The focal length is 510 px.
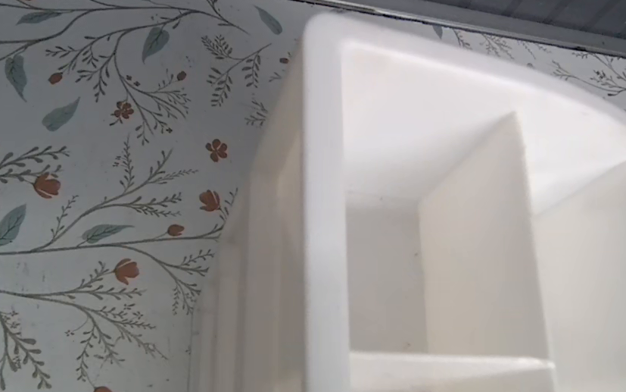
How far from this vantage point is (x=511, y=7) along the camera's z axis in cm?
58.6

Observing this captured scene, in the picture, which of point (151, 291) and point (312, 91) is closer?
point (312, 91)

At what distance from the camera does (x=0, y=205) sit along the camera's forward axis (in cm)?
33.7

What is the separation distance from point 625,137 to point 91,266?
1.012 feet

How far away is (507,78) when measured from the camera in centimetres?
15.4

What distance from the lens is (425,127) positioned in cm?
16.7

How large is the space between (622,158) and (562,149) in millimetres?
27

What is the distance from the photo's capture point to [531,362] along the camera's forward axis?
0.145 meters

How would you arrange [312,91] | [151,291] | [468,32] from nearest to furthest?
1. [312,91]
2. [151,291]
3. [468,32]

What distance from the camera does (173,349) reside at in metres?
0.333

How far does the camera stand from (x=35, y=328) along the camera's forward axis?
0.314 meters

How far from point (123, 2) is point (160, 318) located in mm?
237

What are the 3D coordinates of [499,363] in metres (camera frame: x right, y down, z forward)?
(0.055, 0.047, 0.145)

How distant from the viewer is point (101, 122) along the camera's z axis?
379 mm

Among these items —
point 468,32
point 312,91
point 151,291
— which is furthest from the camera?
point 468,32

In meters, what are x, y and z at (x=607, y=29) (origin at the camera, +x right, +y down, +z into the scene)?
(0.361, -0.186, 0.631)

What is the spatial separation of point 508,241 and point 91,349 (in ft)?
0.877

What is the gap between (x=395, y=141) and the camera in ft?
0.568

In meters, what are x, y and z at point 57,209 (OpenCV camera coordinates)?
(-0.169, 0.010, 0.346)

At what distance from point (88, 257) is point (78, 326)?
0.142 ft

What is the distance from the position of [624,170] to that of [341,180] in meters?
0.133
